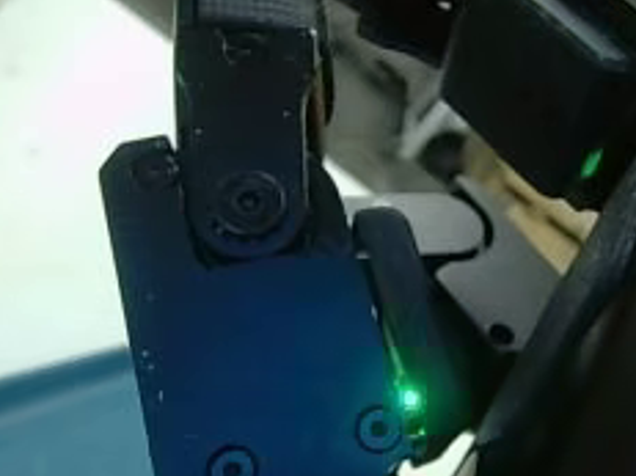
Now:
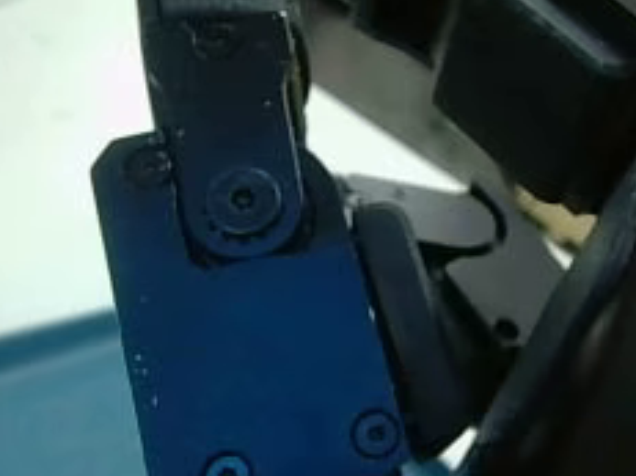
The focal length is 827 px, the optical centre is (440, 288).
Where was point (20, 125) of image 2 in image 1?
out of view
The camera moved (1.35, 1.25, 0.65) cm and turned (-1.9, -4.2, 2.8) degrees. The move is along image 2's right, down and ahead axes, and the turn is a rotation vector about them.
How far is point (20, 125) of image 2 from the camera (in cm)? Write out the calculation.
Same point in image 1: out of view, so can't triangulate
Estimated depth ≈ 35.9 cm
